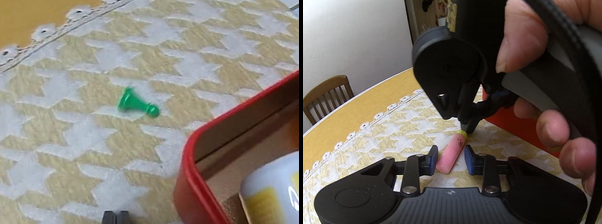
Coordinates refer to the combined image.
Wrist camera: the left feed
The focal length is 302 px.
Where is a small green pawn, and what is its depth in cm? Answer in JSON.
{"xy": [136, 106], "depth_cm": 19.7}
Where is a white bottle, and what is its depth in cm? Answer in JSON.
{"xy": [295, 214], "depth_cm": 11.0}
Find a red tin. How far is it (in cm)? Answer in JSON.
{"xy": [192, 152], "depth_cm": 11.5}
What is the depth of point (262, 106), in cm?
13.3
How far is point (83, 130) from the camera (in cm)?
19.4
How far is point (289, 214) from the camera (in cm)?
11.2
